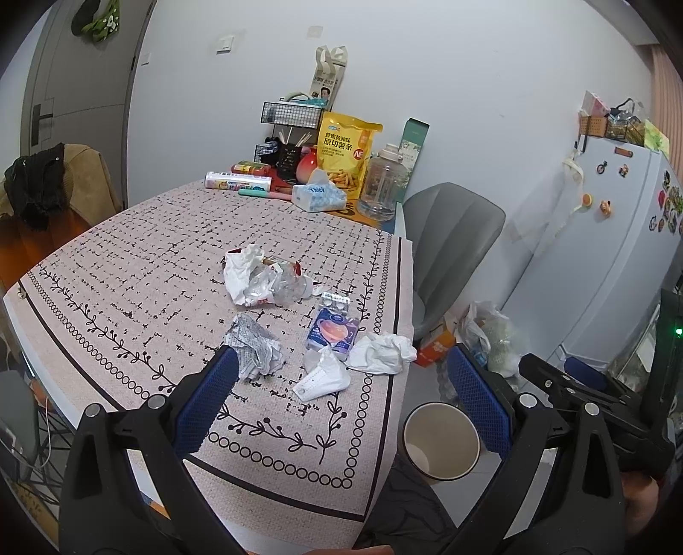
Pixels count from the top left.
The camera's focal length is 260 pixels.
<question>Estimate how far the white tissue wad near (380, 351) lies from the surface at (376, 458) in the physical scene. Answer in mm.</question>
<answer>roughly 124 mm</answer>
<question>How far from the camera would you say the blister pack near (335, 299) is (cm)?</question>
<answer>Close to 36.2 cm.</answer>
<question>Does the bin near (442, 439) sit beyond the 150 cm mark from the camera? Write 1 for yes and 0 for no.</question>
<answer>0</answer>
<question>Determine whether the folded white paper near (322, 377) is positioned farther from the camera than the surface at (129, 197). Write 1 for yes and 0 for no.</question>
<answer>0</answer>
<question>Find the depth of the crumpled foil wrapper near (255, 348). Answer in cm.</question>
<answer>Around 23.1 cm.</answer>
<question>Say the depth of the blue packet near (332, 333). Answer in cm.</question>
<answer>I'd say 32.4 cm.</answer>
